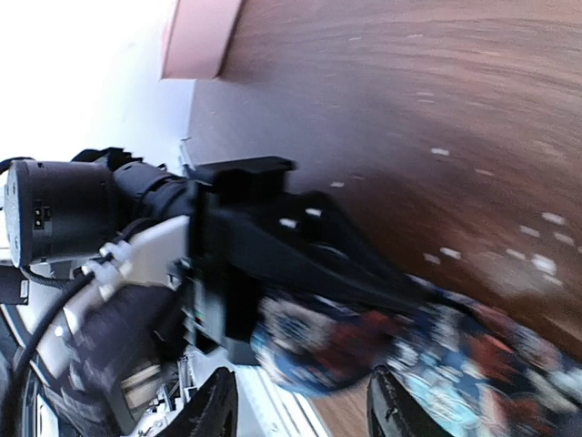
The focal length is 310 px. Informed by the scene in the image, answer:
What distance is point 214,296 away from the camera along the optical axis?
12.9cm

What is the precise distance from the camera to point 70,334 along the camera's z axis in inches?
2.57

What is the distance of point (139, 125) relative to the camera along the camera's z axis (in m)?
0.616

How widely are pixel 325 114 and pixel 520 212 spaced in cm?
13.2

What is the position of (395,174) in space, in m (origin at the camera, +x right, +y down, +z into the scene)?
(0.047, -0.020, 0.140)

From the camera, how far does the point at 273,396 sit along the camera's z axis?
0.265 metres

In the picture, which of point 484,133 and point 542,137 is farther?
point 484,133

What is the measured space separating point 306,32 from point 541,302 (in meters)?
0.220

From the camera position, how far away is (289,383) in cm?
11.4

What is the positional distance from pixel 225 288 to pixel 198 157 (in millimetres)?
434

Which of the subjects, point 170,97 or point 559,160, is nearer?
point 559,160

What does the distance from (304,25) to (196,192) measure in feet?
0.535

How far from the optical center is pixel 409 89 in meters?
0.128

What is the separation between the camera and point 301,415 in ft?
0.722

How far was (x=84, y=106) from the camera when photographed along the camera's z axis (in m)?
0.531

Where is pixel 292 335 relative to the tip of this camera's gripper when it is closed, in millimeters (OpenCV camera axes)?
(-3, -7, 24)

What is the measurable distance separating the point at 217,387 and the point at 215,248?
6.0cm

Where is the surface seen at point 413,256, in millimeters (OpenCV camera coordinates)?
(53, 18, 132)

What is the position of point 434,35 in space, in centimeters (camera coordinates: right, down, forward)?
(6.1, -8.0, 11.1)

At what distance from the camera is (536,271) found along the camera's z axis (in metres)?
0.081

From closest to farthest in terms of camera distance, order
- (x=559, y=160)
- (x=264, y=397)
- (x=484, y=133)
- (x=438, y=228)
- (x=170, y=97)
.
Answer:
(x=559, y=160)
(x=484, y=133)
(x=438, y=228)
(x=264, y=397)
(x=170, y=97)

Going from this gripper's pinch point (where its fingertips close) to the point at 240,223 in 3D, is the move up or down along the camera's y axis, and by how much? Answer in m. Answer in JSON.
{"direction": "up", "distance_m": 0.052}

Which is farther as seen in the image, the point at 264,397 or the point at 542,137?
the point at 264,397

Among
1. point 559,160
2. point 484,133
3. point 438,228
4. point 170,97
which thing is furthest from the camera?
point 170,97

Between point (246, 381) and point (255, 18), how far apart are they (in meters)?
0.411

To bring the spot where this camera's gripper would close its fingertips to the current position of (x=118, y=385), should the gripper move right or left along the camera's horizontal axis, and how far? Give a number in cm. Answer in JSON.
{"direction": "left", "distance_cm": 5.1}

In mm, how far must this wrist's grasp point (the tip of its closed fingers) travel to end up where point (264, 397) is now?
235
